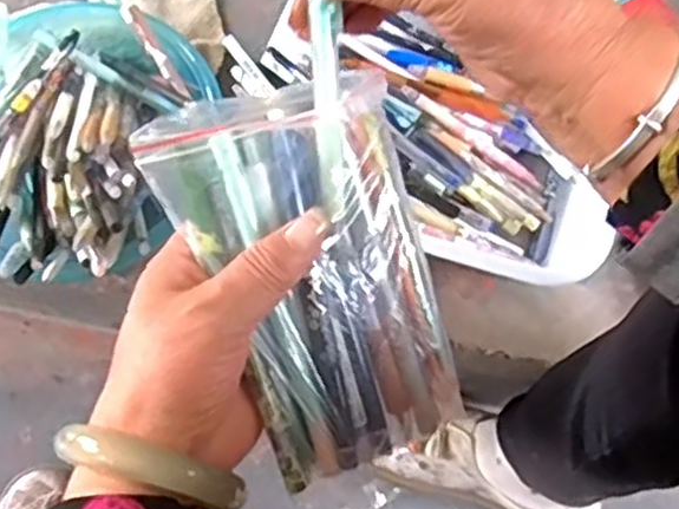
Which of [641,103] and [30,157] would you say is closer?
[641,103]

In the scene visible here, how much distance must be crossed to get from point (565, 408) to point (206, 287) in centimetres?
37.7

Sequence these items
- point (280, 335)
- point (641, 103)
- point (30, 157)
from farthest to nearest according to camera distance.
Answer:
point (30, 157) > point (280, 335) > point (641, 103)

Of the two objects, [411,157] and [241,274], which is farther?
[411,157]

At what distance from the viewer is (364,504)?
764 millimetres

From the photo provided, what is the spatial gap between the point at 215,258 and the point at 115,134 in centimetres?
29.3

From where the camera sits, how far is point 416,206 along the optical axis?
2.034 ft

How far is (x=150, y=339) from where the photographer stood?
0.975 ft

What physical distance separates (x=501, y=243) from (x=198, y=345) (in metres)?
0.39

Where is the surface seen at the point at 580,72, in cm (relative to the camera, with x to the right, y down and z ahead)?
(8.4, -6.3, 28.8)

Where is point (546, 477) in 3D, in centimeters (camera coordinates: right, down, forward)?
(16.3, 17.7, 65.3)

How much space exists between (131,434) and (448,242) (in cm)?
34.9

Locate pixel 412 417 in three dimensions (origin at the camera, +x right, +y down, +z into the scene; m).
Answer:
(0.032, 0.071, 0.356)

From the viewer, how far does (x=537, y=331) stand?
0.65 m

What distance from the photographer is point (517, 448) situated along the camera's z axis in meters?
0.67

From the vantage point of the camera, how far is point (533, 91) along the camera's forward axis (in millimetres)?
307

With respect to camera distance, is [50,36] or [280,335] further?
[50,36]

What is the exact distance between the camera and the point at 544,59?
0.29 metres

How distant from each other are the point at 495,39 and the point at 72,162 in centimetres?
36.3

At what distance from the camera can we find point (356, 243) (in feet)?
1.12

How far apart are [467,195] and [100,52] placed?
32.0 cm

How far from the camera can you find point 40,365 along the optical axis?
80.0cm

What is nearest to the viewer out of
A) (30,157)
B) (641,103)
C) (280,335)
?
(641,103)
